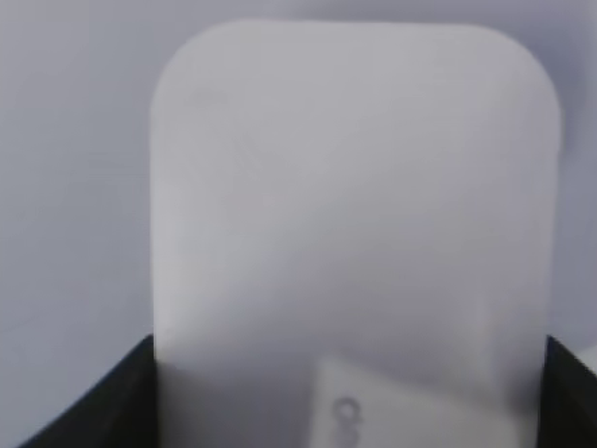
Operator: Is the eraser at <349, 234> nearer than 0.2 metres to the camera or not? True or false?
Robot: True
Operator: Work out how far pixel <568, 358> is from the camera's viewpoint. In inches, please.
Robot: About 4.0 inches
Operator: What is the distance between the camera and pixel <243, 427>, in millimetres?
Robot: About 106 millimetres
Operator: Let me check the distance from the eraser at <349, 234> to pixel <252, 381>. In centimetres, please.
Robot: About 2.8 centimetres
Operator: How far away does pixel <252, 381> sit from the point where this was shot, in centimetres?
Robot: About 10.4 centimetres
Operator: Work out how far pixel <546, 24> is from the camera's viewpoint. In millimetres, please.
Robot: About 118 millimetres
